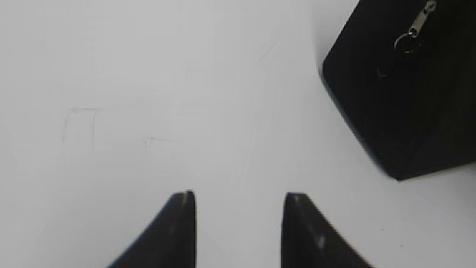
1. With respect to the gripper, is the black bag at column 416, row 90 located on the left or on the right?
right
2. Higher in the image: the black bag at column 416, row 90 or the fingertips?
the black bag at column 416, row 90
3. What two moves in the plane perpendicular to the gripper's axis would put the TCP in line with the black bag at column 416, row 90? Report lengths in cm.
right: 13.4 centimeters, down: 3.9 centimeters
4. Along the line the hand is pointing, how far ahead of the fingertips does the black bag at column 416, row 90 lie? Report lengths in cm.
22.7 centimeters
